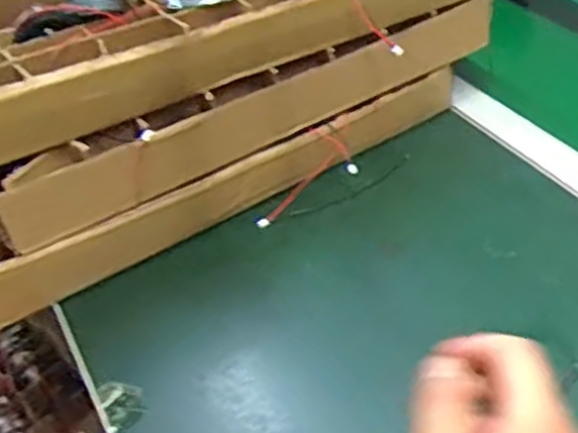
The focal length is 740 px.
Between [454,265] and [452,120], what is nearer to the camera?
[454,265]

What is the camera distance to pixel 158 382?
52.6 centimetres

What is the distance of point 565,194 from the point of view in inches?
23.45

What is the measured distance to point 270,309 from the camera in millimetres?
558

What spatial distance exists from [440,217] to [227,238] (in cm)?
17.3

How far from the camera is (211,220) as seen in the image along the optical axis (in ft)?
2.007

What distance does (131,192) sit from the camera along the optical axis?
1.824 feet

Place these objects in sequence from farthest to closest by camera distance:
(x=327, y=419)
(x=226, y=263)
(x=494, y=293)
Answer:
(x=226, y=263), (x=494, y=293), (x=327, y=419)

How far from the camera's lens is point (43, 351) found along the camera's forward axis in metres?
0.837

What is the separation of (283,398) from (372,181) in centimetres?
21.9

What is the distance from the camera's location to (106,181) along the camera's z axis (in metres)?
0.541

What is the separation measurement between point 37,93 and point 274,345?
22.9cm

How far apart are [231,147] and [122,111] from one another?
0.089 meters

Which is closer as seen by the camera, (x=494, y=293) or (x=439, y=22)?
(x=494, y=293)

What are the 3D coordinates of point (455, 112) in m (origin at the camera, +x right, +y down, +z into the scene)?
(0.160, -0.100, 0.696)

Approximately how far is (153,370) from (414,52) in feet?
1.096

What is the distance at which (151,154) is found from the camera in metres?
0.548

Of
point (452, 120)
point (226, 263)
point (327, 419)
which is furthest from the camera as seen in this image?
point (452, 120)

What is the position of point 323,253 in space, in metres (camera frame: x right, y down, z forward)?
(0.029, 0.029, 0.595)

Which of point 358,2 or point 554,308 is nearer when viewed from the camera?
point 554,308

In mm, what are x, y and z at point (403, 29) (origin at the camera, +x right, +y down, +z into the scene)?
(98, -160, 619)

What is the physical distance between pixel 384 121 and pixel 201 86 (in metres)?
0.180

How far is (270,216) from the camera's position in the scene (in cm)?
62.6
